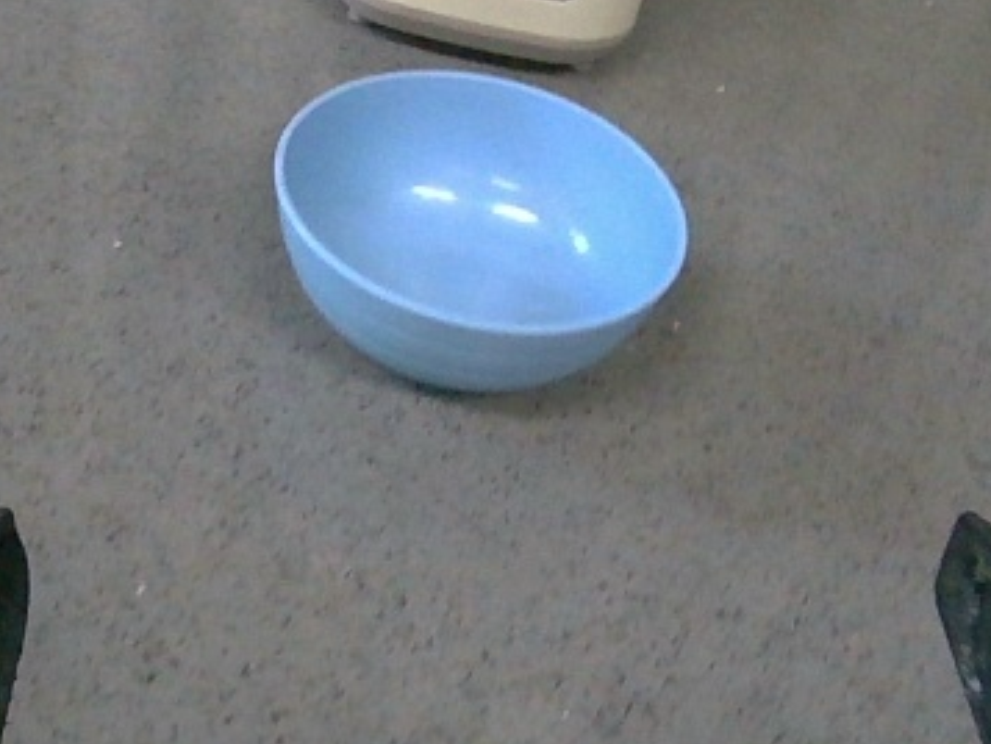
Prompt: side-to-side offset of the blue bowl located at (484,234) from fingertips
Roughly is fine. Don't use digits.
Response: four centimetres right

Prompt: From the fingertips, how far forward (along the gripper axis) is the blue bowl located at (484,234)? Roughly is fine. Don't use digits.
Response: thirty-one centimetres

